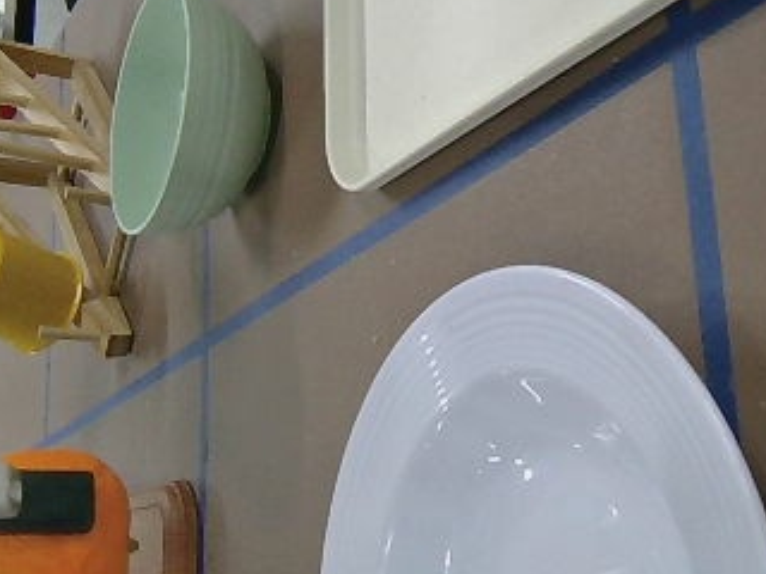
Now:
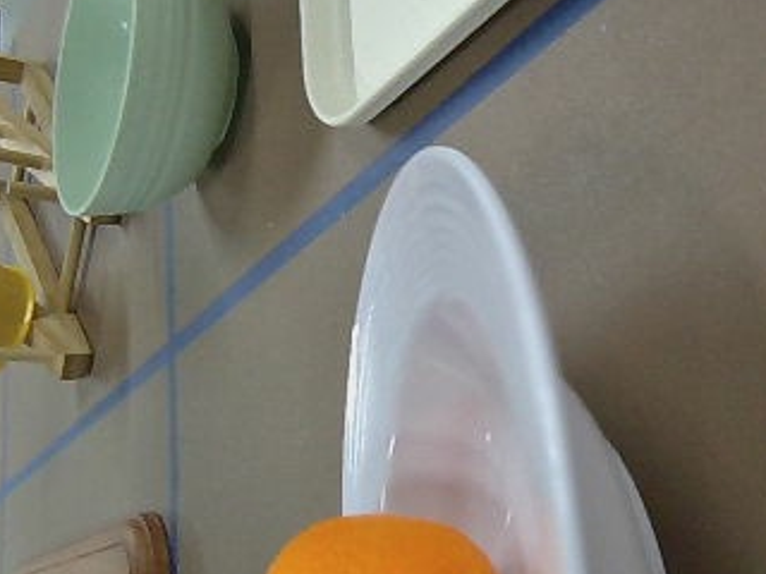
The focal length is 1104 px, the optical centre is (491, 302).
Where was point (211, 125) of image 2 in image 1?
[247, 163]
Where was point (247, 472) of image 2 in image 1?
[267, 456]
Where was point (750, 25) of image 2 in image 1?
[650, 179]
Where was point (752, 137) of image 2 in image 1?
[646, 263]
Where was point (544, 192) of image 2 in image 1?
hidden
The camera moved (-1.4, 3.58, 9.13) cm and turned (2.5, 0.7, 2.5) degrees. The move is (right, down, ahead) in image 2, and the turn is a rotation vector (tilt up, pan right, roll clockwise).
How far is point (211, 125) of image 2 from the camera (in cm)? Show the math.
Same point in image 1: (247, 163)
Lens distortion: small
Without the rotation = (247, 163) rotated by (-2.5, -0.7, -2.5) degrees = (229, 222)
Shift in y = 222 - 125 = 97 px
Pixels from centre = 222 - 302 = -80 px
Depth = (focal length · move down - pixels from centre · move ahead) / shift = (1104 · 3.58 - (-80) · 9.13) / 97 = (3952.32 - (-730.4)) / 97 = 4682.72 / 97 = 48.3 cm
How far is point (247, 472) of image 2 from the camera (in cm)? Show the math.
Same point in image 1: (267, 456)
Lens distortion: small
Without the rotation = (267, 456) rotated by (-2.5, -0.7, -2.5) degrees = (259, 516)
Shift in y = 516 - 472 = 44 px
Pixels from centre = 516 - 302 = 214 px
Depth = (focal length · move down - pixels from centre · move ahead) / shift = (1104 · 3.58 - 214 · 9.13) / 44 = (3952.32 - 1953.82) / 44 = 1998.5 / 44 = 45.4 cm
